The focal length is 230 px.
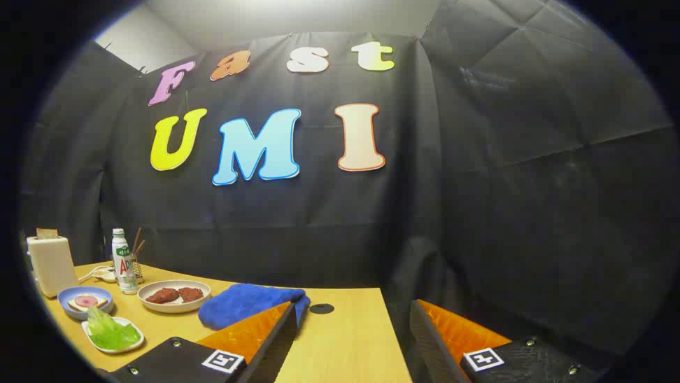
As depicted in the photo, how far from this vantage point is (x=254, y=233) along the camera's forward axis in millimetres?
738

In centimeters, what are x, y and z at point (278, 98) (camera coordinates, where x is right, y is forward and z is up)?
(-25.4, 84.3, 43.9)

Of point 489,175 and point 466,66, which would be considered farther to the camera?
point 466,66

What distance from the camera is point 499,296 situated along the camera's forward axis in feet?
1.498

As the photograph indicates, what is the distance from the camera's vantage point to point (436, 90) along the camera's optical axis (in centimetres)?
81.1

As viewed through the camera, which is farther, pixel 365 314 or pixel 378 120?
pixel 378 120

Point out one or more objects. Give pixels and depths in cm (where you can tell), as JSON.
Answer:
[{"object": "green leafy greens", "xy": [111, 332]}, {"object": "crumpled blue cloth", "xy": [245, 304], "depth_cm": 34.3}, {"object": "pink round slice", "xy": [85, 301]}, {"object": "cream box-shaped toaster", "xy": [52, 265]}, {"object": "tabletop", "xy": [321, 309], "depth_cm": 46.1}]

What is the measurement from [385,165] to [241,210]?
0.538 m

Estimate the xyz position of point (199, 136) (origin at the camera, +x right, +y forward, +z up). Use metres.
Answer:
(-0.591, 0.809, 0.278)

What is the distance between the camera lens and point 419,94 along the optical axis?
82.6 centimetres

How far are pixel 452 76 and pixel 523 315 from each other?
93.6 cm

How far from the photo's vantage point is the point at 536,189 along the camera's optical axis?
0.403m

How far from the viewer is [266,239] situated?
0.735 metres

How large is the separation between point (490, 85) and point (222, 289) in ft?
3.535

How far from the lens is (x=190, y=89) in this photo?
0.870 meters

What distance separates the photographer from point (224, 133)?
2.648ft

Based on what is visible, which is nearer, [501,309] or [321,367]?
[321,367]

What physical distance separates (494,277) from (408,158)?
550 mm
